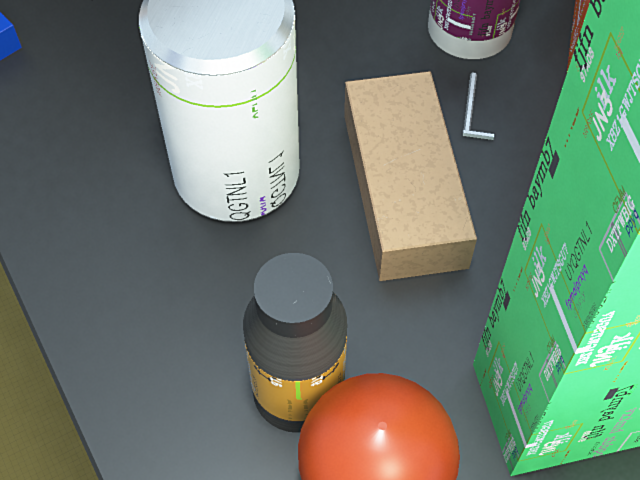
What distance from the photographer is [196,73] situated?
1.340ft

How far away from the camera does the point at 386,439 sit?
0.38 m

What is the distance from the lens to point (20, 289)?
0.49 meters

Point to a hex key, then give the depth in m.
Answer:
[470, 111], 0.543 m

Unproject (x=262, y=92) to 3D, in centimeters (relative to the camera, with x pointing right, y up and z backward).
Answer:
(-2.5, 6.3, -42.7)

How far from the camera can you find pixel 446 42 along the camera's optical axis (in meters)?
0.56

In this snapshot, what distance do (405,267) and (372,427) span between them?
0.386 ft

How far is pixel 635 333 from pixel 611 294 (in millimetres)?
39

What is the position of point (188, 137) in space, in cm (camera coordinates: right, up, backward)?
(-5.9, 4.6, -45.1)

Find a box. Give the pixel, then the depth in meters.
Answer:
[408,177], 0.488 meters

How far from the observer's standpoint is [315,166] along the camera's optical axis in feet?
1.73

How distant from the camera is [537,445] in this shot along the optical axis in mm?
411

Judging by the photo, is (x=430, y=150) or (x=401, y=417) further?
(x=430, y=150)

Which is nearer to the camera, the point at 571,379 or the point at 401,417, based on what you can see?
the point at 571,379

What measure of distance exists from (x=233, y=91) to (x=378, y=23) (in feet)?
0.61

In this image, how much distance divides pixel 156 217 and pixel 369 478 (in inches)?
7.71

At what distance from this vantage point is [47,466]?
1392 millimetres

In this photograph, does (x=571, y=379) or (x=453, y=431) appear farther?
(x=453, y=431)

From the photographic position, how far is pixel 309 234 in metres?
0.51
